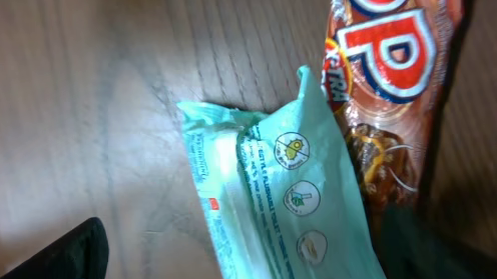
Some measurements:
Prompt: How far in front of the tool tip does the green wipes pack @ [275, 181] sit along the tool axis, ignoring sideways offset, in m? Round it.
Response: 0.02

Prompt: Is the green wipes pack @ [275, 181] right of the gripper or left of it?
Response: right

